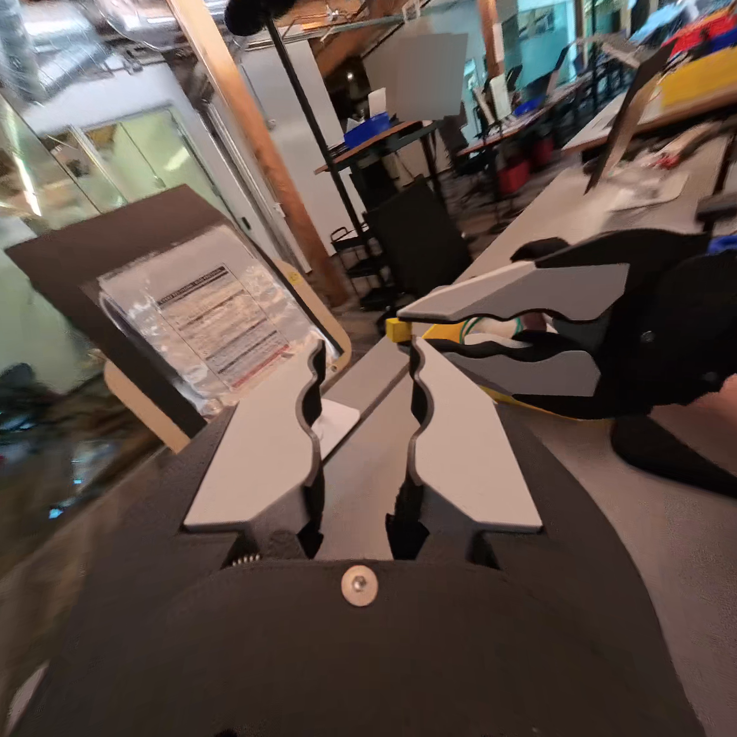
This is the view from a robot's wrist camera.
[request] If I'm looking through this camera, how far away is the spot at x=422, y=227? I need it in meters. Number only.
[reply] 1.223
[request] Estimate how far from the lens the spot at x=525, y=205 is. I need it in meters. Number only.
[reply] 3.521
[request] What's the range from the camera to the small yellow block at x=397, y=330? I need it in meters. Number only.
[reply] 0.158
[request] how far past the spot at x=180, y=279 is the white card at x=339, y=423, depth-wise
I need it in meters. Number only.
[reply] 0.178
